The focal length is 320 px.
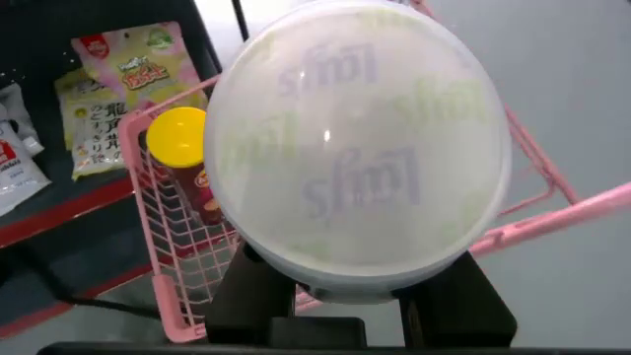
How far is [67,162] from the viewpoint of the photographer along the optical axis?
2.153ft

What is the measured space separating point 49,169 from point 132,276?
0.451 m

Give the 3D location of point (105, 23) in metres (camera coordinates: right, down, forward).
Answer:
(-0.421, -0.325, 0.674)

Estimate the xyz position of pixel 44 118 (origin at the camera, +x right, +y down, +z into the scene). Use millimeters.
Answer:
(-556, -130, 691)

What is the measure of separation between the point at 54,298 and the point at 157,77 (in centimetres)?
77.6

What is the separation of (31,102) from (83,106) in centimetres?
13.3

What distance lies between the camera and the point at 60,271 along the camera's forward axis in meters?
0.955

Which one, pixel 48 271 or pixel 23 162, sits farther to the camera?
pixel 48 271

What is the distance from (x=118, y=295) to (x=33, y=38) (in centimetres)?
71.8

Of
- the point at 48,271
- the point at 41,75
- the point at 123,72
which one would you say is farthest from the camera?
the point at 48,271

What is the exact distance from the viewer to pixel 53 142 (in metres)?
0.671

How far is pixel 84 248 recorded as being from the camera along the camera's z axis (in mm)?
972

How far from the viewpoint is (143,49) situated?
541 mm

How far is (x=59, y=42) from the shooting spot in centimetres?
67.1

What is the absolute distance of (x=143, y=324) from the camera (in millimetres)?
989

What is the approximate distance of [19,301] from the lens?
3.067 feet

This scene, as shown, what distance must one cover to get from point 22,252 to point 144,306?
1.260ft

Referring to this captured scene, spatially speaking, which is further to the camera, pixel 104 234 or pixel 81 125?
pixel 104 234

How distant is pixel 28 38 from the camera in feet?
2.117

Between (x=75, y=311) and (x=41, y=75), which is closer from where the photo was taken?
(x=41, y=75)

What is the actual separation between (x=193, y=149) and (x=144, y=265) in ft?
2.587

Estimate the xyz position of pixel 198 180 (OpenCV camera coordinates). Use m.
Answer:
(-0.123, 0.001, 0.363)

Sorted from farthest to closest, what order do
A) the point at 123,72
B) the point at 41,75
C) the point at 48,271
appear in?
the point at 48,271
the point at 41,75
the point at 123,72
